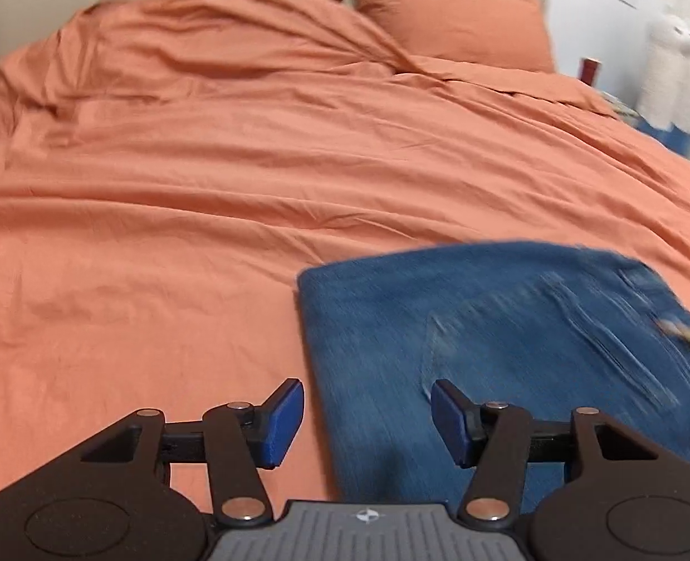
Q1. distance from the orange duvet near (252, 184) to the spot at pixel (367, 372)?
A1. The Euclidean distance from the orange duvet near (252, 184) to the spot at pixel (367, 372) measures 25.8 centimeters.

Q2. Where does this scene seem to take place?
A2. It looks like a bedroom, with the camera looking across a bed.

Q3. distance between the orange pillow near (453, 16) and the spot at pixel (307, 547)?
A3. The segment joining the orange pillow near (453, 16) and the spot at pixel (307, 547) has a length of 118.0 centimeters.

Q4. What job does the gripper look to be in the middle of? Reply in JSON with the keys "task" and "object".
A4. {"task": "handling or folding clothing", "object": "blue denim garment"}

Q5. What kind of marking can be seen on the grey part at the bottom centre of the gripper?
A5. It has raised parallel ridges and a small round black-and-white emblem at the top.

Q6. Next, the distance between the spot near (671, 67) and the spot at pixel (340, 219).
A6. Measured in 3D, the distance from the spot near (671, 67) to the spot at pixel (340, 219) is 181.6 centimeters.

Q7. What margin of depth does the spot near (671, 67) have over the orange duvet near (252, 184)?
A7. Along the depth axis, the spot near (671, 67) lies beyond the orange duvet near (252, 184) by 76.2 centimeters.

